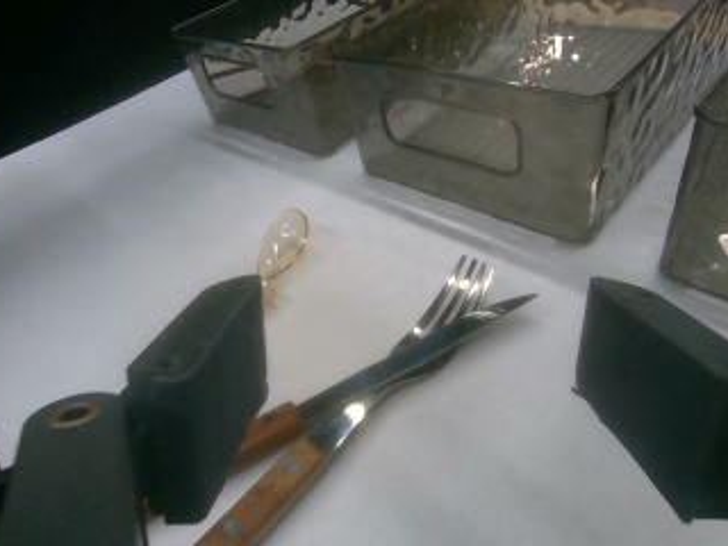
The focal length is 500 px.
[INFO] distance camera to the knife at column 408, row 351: 0.20 meters
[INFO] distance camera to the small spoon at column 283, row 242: 0.29 meters
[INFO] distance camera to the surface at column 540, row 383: 0.19 meters
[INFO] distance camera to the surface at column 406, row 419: 0.19 meters
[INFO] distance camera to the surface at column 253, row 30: 0.43 meters
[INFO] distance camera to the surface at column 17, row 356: 0.27 meters
